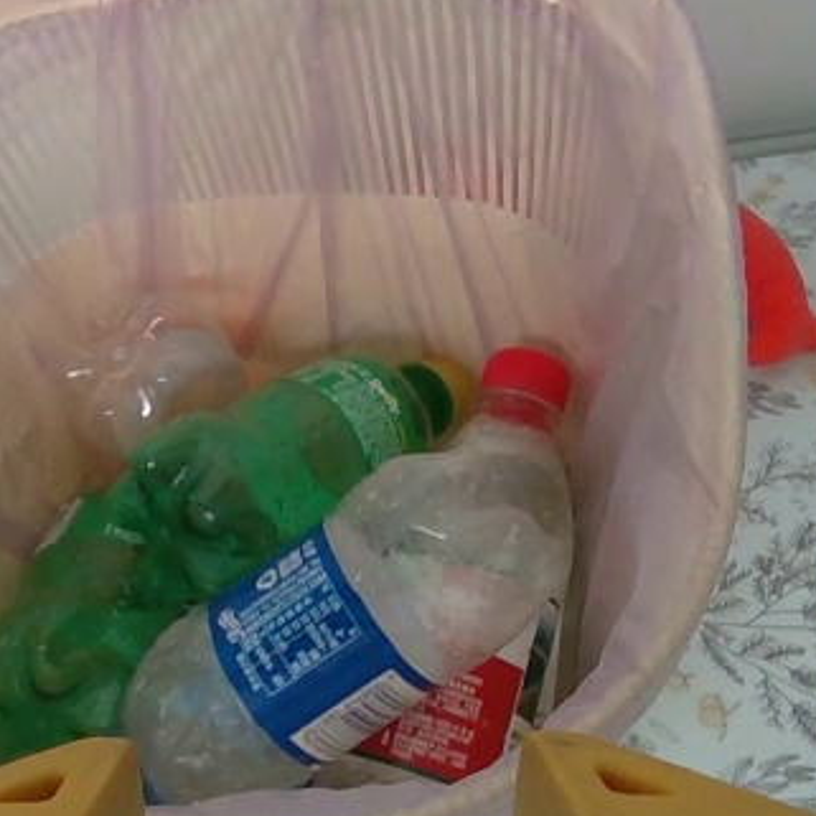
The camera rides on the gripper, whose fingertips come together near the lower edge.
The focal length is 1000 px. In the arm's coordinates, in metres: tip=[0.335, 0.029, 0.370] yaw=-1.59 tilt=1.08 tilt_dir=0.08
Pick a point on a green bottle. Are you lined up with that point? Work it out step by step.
Green bottle: at (214, 491)
Going straight down, the gripper lands: below the image
Error right in the image ≈ -0.069 m
Error up in the image ≈ 0.140 m
Image right, in the arm's axes = (cos(yaw), sin(yaw)) = (cos(-1.59), sin(-1.59)) = (-0.019, -1.000)
Image up, in the arm's axes = (-sin(yaw), cos(yaw)) = (1.000, -0.019)
Move = error right × image right + error up × image up = -0.069 × (-0.019, -1.000) + 0.140 × (1.000, -0.019) = (0.141, 0.066) m
Target = tip + move = (0.335, 0.029) + (0.141, 0.066) = (0.476, 0.095) m
Distance to move = √(0.141² + 0.066²) = 0.156 m
Lined up (within 0.02 m)? 0.156 ≥ 0.02, so no
